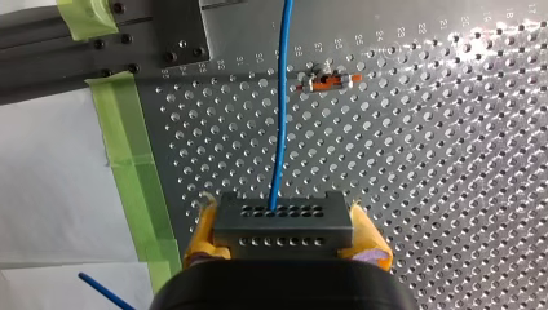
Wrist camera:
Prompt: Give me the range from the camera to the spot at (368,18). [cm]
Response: ~37.7 cm

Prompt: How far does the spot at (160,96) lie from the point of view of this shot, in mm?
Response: ~413 mm

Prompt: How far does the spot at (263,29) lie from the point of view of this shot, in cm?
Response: ~38.7 cm

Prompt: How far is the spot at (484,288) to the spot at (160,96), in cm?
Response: ~41.7 cm

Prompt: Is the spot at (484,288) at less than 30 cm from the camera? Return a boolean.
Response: false

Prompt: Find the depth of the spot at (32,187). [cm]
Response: ~45.5 cm

